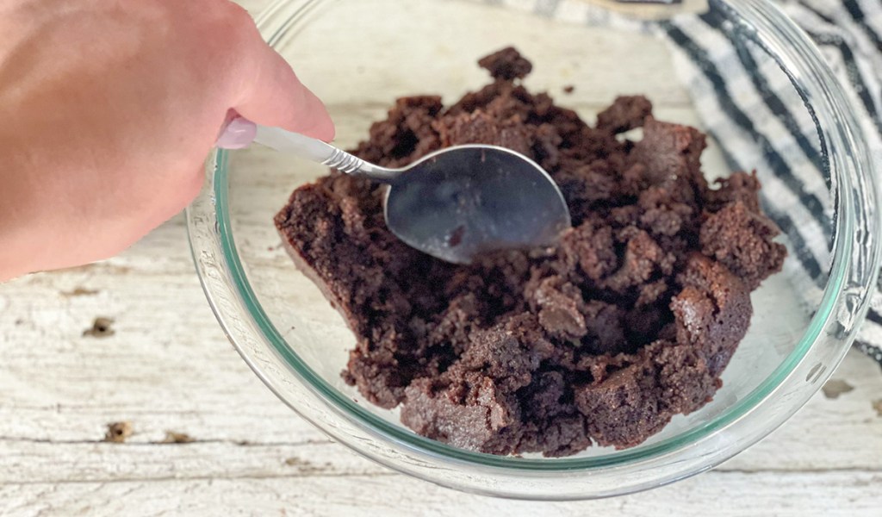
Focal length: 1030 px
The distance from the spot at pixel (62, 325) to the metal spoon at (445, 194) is 141 mm.
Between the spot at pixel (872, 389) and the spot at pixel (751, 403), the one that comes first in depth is the spot at pixel (751, 403).
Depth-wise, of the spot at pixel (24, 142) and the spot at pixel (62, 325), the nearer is the spot at pixel (24, 142).
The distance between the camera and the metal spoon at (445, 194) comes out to 320 mm.
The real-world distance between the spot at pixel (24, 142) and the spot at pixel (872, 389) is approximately 272 mm.
